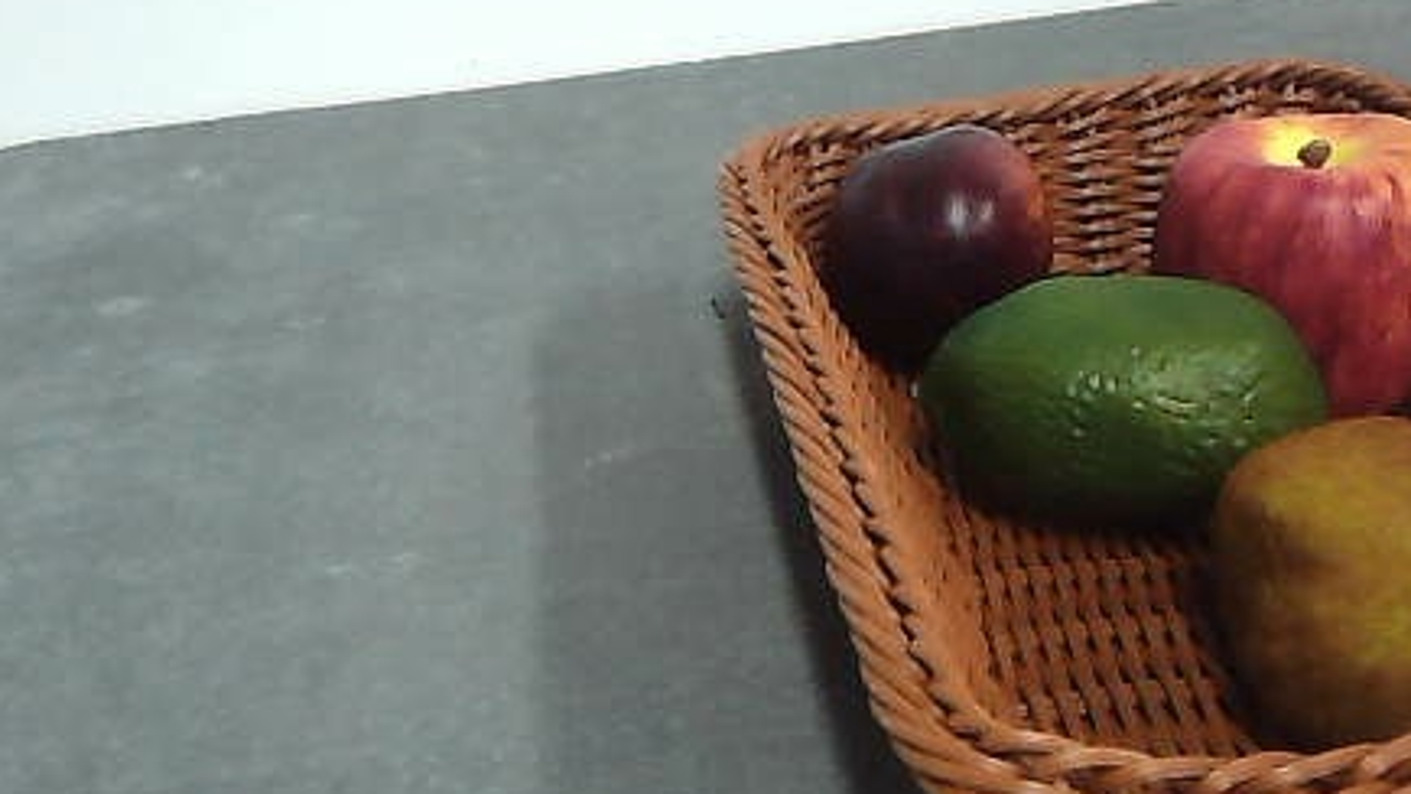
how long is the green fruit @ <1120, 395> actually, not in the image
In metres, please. Approximately 0.086m
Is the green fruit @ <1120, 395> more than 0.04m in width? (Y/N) Y
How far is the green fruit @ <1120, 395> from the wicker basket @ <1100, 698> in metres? Approximately 0.063m
